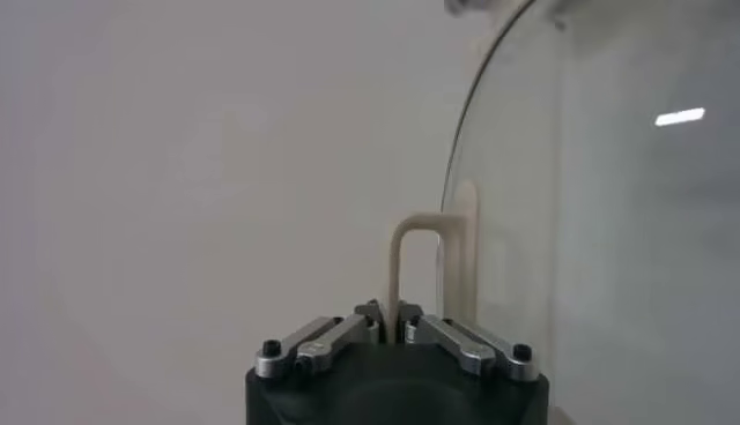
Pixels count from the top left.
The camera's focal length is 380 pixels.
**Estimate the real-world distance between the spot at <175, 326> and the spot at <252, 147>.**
The segment joining the spot at <175, 326> and the spot at <252, 147> has a length of 318 mm.

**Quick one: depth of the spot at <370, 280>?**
The z-distance from the camera to the spot at <370, 280> is 594 mm.

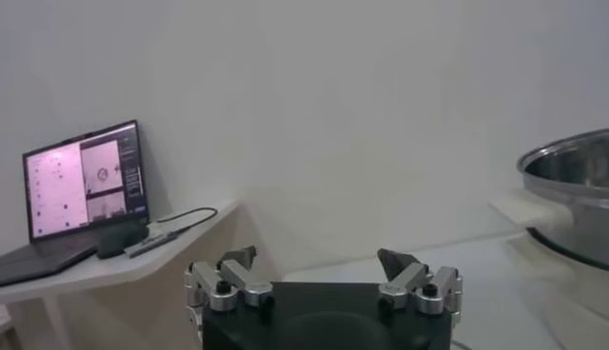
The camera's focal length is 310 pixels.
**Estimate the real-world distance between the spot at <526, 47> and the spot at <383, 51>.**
The segment joining the spot at <526, 47> and the spot at <383, 51> has a length of 263 mm.

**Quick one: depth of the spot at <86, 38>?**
The z-distance from the camera to the spot at <86, 38> is 776 mm.

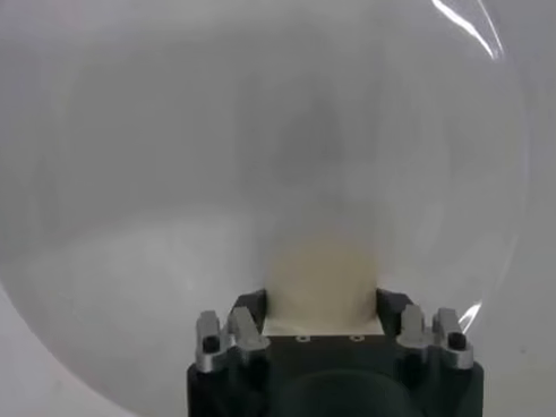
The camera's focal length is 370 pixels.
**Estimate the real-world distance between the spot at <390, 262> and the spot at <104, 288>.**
The segment joining the spot at <390, 262> and the spot at <104, 288> has a length of 176 mm.

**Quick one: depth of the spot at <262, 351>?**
The z-distance from the camera to the spot at <262, 351> is 147 mm.

